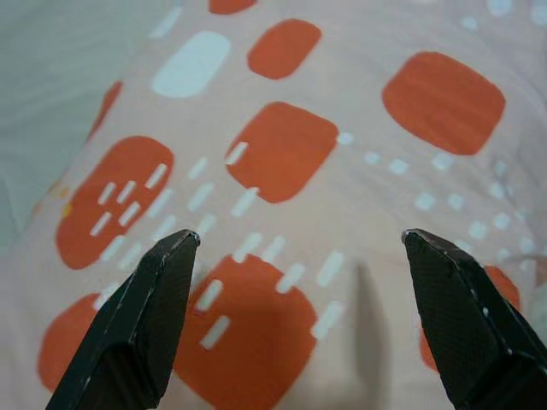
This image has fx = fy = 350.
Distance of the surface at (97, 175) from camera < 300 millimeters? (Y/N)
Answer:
Y.
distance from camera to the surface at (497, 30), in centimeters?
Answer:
19.0 centimeters.
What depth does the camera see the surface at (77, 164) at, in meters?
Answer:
0.243 meters.
